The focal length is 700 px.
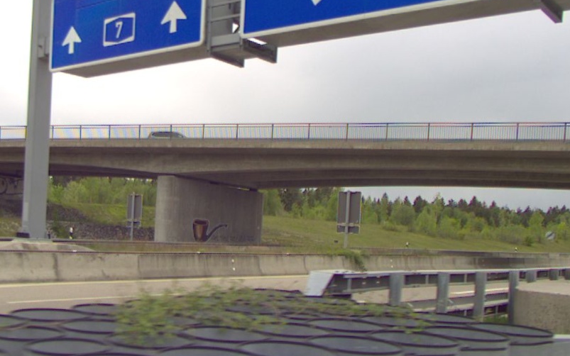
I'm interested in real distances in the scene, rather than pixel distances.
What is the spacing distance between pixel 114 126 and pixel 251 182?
13964mm

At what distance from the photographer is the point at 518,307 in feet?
35.4

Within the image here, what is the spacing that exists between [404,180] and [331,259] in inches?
1071

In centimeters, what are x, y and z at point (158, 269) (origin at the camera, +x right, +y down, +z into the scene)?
(-434, 300, 2363)

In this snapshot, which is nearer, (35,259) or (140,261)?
(35,259)

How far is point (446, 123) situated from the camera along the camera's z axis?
156 feet

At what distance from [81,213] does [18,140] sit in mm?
14189

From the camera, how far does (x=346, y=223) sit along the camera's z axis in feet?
121

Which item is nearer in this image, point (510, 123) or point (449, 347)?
point (449, 347)

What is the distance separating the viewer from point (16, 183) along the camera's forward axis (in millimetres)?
66254

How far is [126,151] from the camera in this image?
53245 mm

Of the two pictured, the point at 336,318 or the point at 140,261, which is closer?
the point at 336,318

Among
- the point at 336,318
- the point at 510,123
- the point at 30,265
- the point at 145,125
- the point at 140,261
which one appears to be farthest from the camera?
the point at 145,125

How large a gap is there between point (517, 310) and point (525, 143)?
3739cm

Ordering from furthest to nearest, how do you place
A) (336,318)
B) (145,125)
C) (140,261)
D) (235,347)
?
(145,125) > (140,261) > (336,318) > (235,347)

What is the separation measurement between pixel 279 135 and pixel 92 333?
4559 centimetres

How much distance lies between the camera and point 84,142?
5232cm

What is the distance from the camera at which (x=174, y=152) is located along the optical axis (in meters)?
52.9

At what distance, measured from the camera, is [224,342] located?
13.5 ft

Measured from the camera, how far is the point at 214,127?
166 ft

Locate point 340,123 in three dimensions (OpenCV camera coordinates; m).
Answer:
(3.42, -3.41, 48.66)

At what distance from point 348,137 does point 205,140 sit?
32.5ft

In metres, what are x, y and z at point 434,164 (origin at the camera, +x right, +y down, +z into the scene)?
(9.52, -0.72, 49.29)
